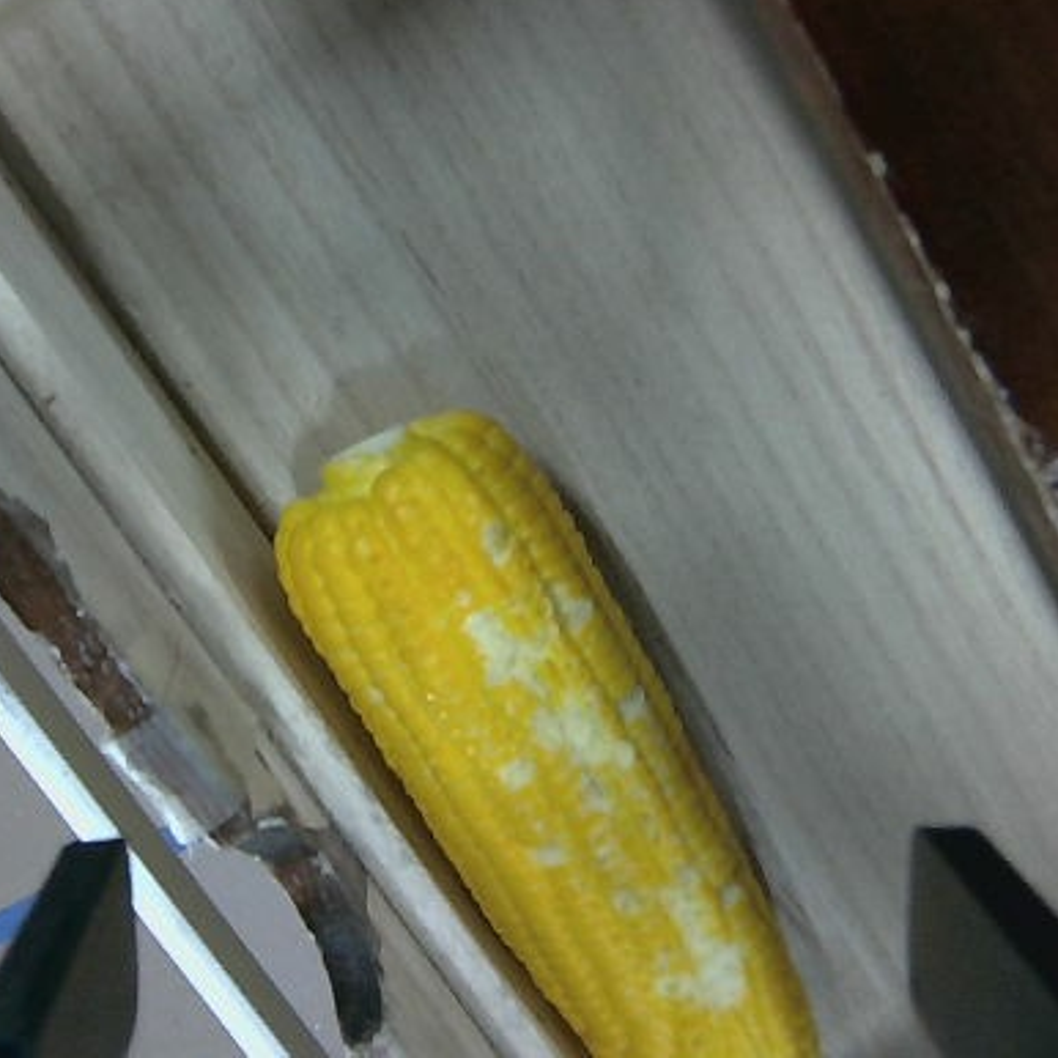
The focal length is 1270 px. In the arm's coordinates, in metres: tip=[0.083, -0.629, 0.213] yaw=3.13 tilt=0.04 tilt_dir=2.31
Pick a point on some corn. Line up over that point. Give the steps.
Corn: pixel (450, 598)
Going straight down, the gripper lands at: (482, 712)
Gap right in the picture ~ -0.005 m
Gap up in the picture ~ 0.019 m
Picture right, in the arm's axes = (cos(yaw), sin(yaw)) = (cos(3.13), sin(3.13)) = (-1.000, 0.012)
Picture up, in the arm's axes = (-sin(yaw), cos(yaw)) = (-0.012, -1.000)
Move = gap right * picture right + gap up * picture up = -0.005 * (-1.000, 0.012) + 0.019 * (-0.012, -1.000) = (0.005, -0.019) m
Goal = tip + move = (0.083, -0.629) + (0.005, -0.019) = (0.088, -0.648) m
Distance to move = sqrt(0.005**2 + (-0.019)**2) = 0.01965 m
Already lined up (within 0.02 m)? 0.01965 < 0.02, so yes
